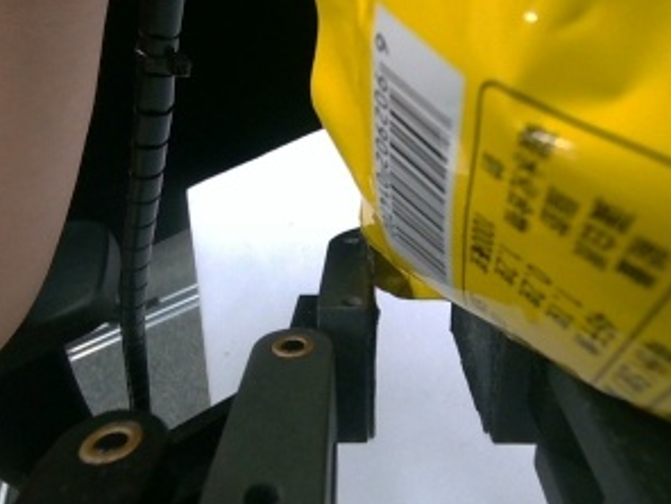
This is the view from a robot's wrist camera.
(1) how far is point (572,339) from point (542,198) in real life
Give it in inches.
Solution: ~0.8 in
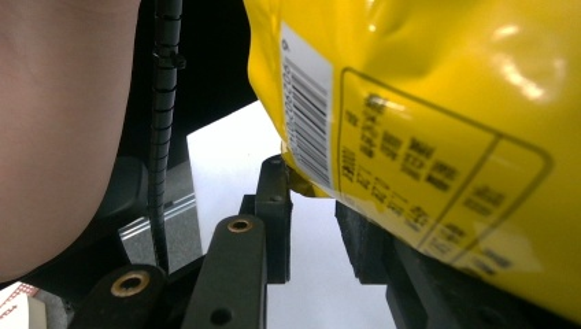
(2) how far is point (459,148) from point (210,217) in real life
Give it in inches.
Solution: ~10.8 in
